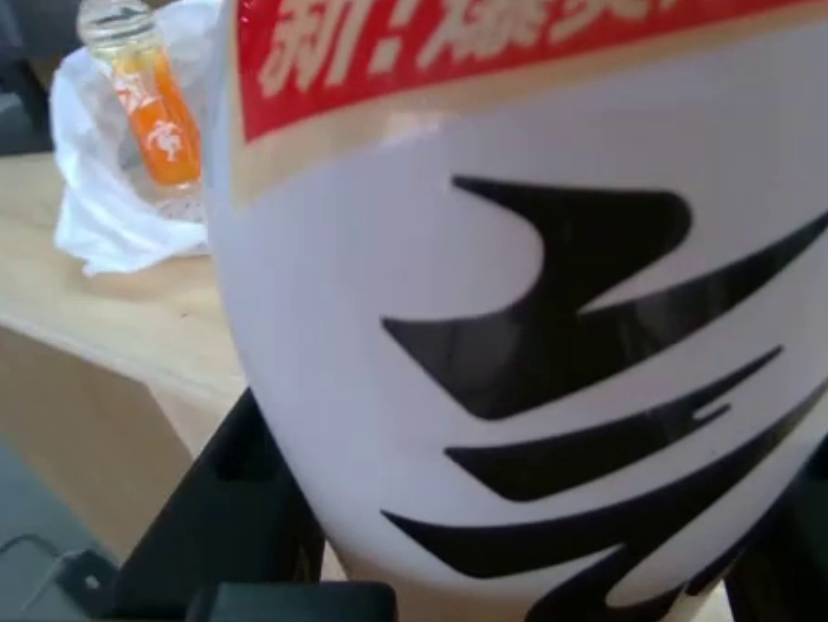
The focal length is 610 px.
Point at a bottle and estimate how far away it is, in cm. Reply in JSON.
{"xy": [116, 23], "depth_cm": 54.6}
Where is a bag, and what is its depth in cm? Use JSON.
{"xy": [123, 231], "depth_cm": 53.6}
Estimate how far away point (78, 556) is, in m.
1.40
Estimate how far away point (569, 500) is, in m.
0.06
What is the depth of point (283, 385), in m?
0.07
